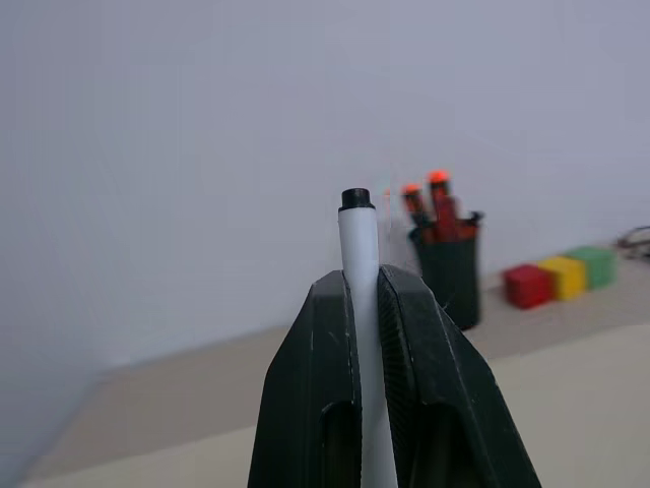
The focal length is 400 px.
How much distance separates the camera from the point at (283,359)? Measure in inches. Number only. 2.8
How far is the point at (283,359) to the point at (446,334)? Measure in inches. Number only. 1.1
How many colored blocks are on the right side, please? Three.
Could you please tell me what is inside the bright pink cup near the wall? The cup is dark, not pink; it holds reddish-orange pen-like items.
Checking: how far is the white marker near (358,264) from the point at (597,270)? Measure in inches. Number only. 20.2
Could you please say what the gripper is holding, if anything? A white marker with a black tip.
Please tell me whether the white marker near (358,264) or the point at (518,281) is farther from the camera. point at (518,281)
